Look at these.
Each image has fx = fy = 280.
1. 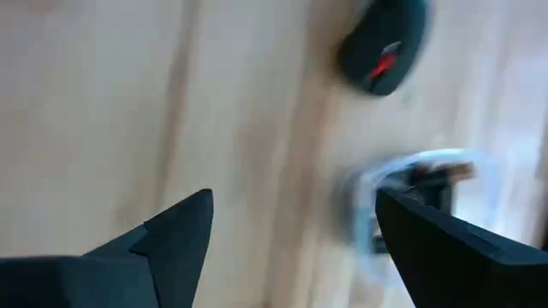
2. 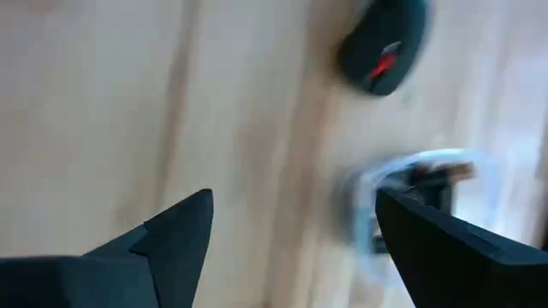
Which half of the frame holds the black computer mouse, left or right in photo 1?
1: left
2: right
2
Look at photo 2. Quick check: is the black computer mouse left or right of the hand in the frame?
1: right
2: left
1
